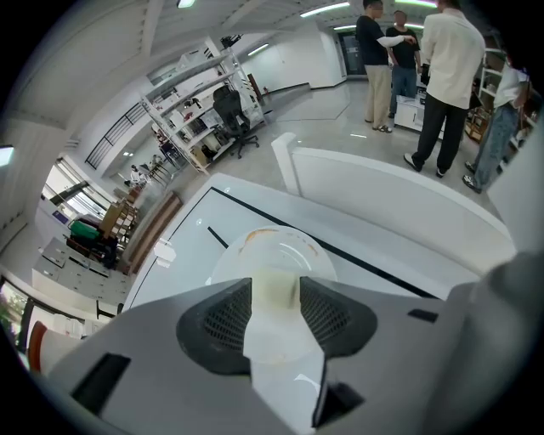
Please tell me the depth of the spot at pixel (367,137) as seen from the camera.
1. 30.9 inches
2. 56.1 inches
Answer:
2
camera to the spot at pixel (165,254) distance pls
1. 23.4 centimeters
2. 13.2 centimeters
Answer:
1
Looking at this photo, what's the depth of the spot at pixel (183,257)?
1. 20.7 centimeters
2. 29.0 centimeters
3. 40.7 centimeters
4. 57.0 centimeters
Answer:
1
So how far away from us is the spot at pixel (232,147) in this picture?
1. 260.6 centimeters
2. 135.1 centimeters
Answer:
1
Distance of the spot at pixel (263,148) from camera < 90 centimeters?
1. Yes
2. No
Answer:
2
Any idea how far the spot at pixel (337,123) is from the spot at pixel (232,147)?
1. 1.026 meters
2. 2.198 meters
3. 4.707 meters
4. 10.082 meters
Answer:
2
